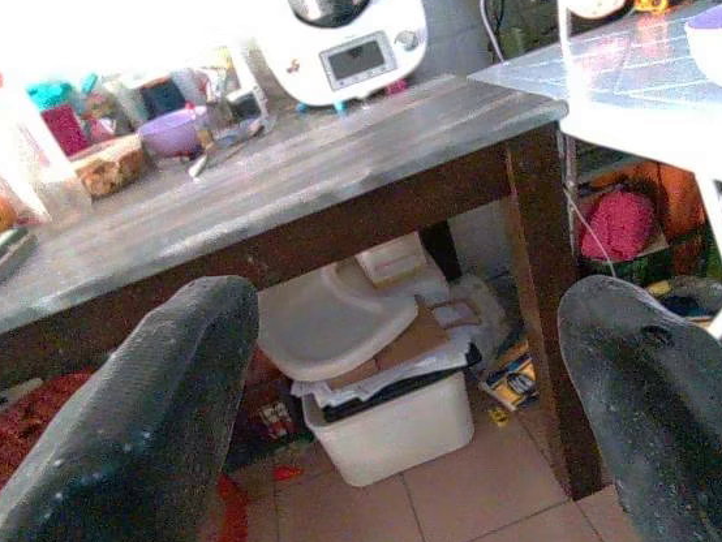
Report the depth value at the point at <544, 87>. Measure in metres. It's roughly 0.625 m from the lens.
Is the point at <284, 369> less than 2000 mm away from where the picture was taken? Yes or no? yes
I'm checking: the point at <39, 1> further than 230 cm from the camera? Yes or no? no
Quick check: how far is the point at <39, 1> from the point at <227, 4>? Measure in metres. The distance is about 0.335 m.
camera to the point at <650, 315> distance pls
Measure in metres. 0.079 m, roughly.
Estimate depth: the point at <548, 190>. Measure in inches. 24.0 in.
